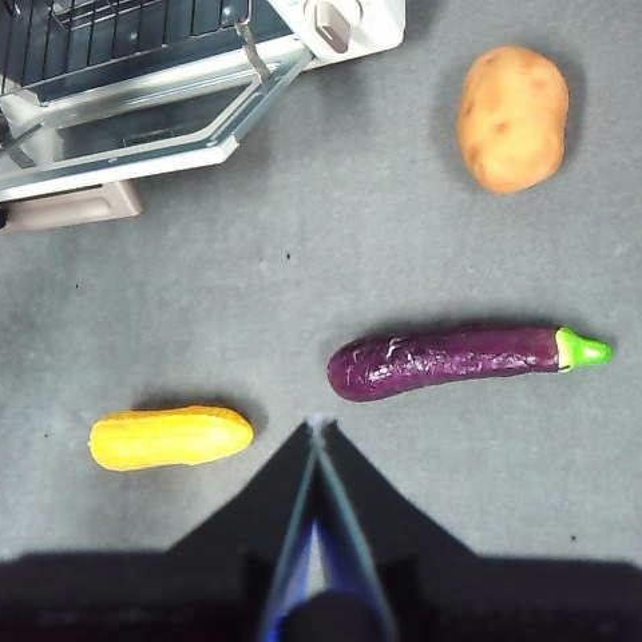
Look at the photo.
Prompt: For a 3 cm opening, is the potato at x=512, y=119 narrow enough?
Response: No.

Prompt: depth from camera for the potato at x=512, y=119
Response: 35.3 cm.

